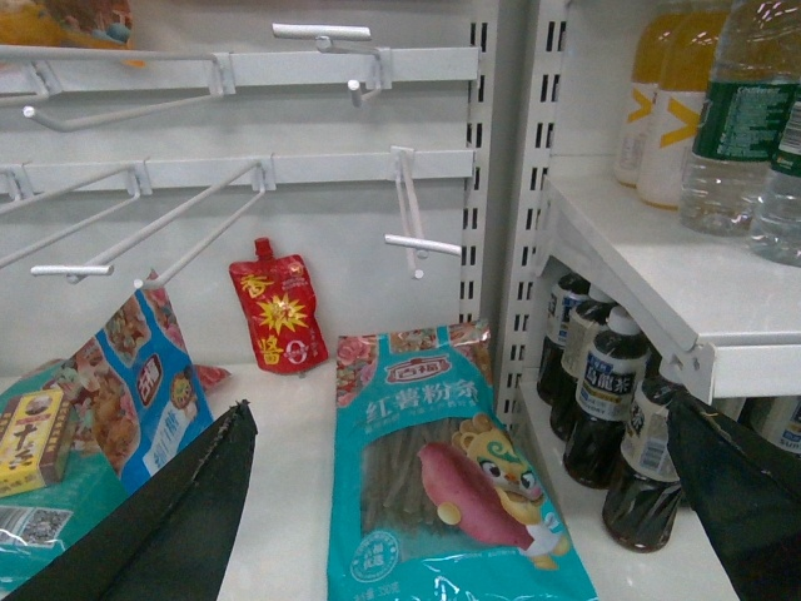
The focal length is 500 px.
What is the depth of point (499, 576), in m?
0.375
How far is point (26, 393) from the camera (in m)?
0.511
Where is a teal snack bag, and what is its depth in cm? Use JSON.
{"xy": [438, 490], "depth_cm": 43.1}
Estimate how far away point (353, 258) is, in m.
0.617
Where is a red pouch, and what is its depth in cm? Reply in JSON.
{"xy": [278, 314], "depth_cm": 62.5}
